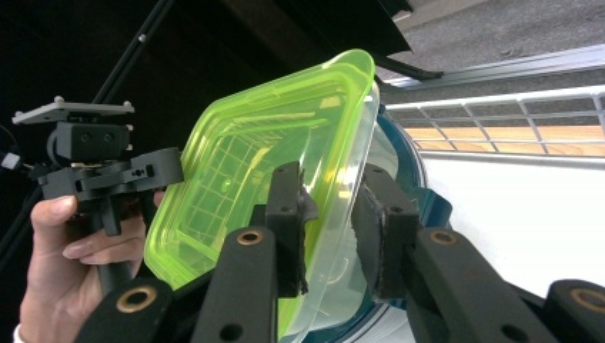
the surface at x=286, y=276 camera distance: 3.1 inches
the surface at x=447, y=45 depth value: 56.8 inches
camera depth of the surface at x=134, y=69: 40.5 inches
